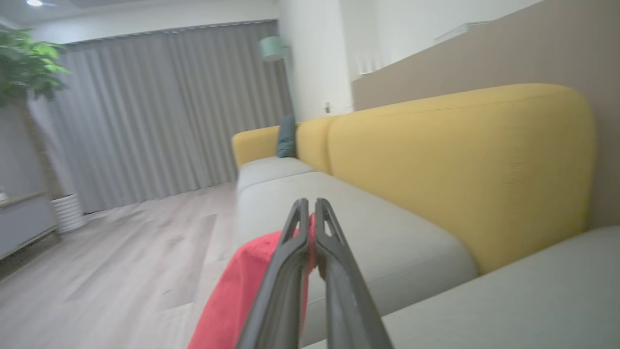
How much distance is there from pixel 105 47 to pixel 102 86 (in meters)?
0.472

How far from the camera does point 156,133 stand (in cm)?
314.8

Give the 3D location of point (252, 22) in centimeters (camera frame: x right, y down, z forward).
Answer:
(-76.4, -202.1, 324.4)

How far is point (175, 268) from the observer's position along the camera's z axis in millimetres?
1327

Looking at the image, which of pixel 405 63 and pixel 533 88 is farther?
pixel 405 63

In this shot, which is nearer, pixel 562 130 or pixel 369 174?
pixel 562 130

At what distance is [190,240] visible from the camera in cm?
167.8

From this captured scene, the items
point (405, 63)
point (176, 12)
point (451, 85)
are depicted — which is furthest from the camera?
point (176, 12)

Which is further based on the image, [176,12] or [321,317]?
[176,12]

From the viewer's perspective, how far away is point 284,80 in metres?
3.505

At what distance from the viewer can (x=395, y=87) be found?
4.160ft

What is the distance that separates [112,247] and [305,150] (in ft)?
5.555

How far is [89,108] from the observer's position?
9.527 ft

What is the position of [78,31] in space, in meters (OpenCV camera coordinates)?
(-2.717, -1.685, 2.732)

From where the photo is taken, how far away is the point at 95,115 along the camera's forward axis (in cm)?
293.3

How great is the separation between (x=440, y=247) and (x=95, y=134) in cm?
391.8

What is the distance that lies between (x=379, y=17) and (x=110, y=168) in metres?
3.514

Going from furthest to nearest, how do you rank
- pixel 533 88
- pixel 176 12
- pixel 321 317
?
pixel 176 12 → pixel 533 88 → pixel 321 317

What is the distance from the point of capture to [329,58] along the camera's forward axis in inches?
78.89

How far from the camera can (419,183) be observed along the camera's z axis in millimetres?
759

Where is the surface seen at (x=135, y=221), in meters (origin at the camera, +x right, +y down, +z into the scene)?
(-1.733, 0.470, 2.335)

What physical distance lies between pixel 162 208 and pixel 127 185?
3.009ft

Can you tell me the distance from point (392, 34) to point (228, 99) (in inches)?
94.66
